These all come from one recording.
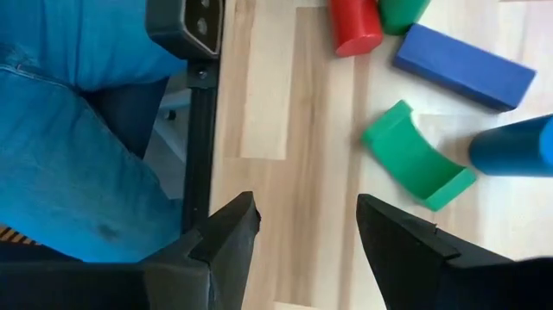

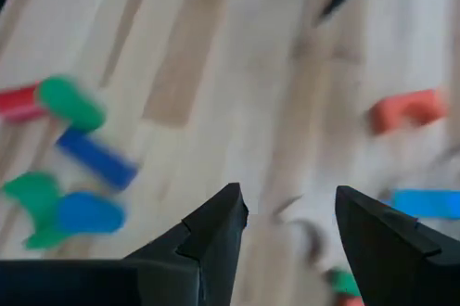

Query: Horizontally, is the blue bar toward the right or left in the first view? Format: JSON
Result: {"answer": "right"}
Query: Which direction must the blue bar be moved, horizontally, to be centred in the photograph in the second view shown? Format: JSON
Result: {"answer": "right"}
